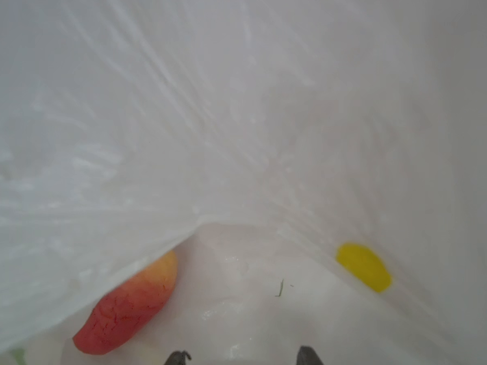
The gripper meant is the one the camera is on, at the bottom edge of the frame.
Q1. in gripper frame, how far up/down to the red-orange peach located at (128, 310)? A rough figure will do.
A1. down 0.03 m

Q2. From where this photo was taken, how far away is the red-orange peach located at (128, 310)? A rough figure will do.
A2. 0.16 m

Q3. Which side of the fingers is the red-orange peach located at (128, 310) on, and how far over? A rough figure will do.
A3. left 0.05 m

